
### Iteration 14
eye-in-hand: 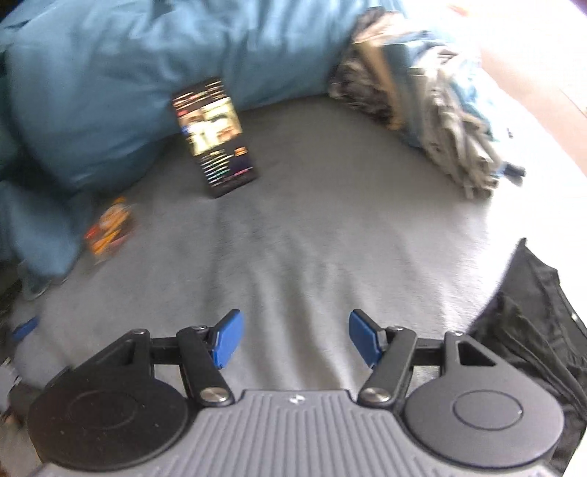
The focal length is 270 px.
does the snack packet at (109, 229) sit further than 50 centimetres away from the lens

no

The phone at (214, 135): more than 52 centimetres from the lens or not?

no


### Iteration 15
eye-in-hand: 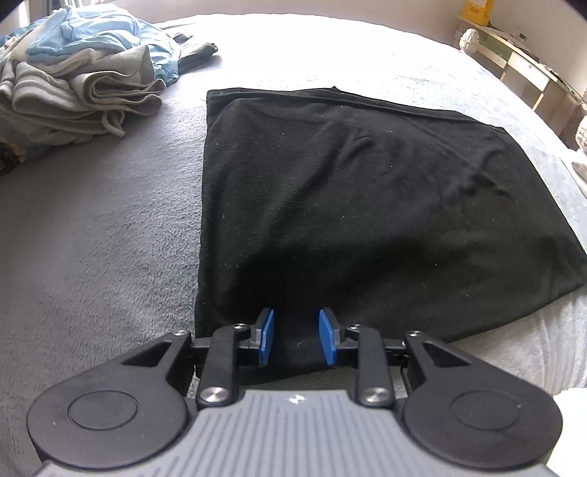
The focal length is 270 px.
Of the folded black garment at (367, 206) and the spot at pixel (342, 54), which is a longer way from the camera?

the spot at pixel (342, 54)

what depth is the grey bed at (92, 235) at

17.1 centimetres

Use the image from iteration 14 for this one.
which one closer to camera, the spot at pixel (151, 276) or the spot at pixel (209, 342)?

the spot at pixel (209, 342)

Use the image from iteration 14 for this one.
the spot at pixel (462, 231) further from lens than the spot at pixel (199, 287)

yes

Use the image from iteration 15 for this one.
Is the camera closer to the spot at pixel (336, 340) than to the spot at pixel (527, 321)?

yes

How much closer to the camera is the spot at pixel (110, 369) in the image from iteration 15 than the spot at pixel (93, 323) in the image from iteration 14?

22.0 centimetres

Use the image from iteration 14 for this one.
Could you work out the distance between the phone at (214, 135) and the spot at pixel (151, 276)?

20.2 centimetres

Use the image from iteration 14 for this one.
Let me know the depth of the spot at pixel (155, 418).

4.6 centimetres

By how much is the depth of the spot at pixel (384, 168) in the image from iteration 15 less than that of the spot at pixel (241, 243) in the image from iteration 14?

12.3 centimetres

